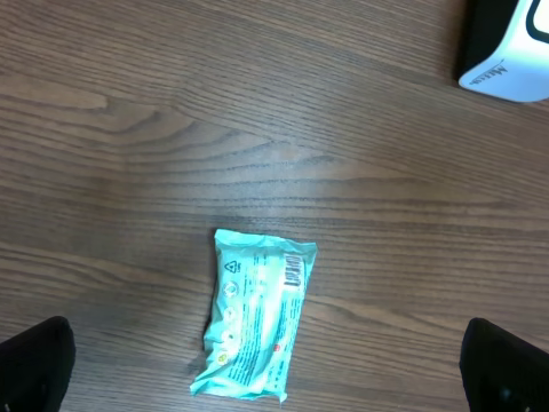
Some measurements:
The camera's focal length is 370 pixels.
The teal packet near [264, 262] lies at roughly 29 cm from the camera.
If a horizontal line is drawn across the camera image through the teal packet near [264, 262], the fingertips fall below it.
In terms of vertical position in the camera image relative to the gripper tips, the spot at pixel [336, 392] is further down.
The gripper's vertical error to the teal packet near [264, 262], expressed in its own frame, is 9 cm down.
